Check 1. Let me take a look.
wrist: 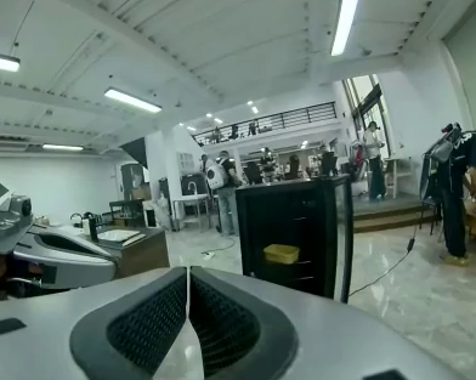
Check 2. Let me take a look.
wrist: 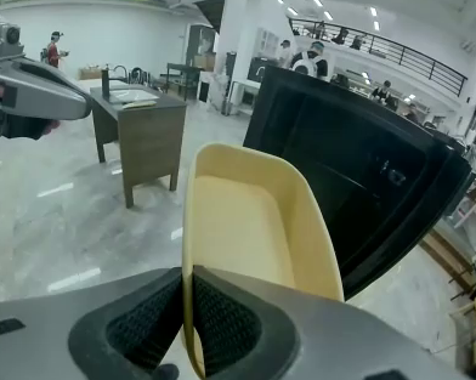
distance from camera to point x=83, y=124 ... 2.0m
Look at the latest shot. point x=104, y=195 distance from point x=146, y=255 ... 0.7m
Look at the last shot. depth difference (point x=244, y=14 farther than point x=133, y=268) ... 1.8m
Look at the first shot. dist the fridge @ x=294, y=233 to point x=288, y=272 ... 0.2m
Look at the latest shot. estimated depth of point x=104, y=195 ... 1.2m
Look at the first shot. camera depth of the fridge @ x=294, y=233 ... 0.9m
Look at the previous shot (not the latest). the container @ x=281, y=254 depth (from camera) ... 0.9m
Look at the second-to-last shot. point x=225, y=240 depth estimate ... 3.2m
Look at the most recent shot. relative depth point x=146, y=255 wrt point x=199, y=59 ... -2.8m
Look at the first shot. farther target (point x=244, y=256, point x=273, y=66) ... point x=273, y=66
